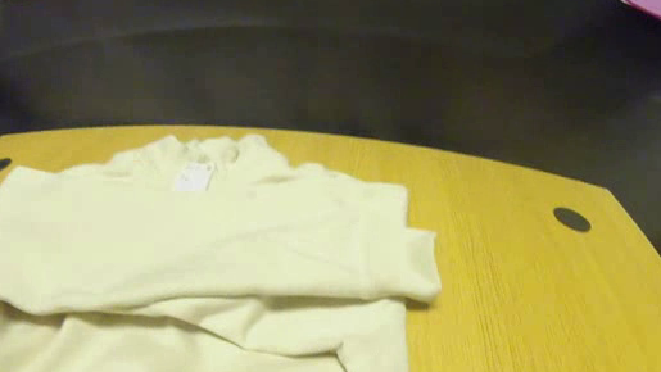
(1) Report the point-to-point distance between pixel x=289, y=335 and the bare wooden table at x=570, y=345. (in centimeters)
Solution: Somewhere around 23.3 cm.
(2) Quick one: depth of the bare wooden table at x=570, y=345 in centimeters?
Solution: Somewhere near 27.6 cm.
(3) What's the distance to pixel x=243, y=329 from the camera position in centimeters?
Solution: I'd estimate 24.7 cm.
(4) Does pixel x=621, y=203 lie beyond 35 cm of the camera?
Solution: yes
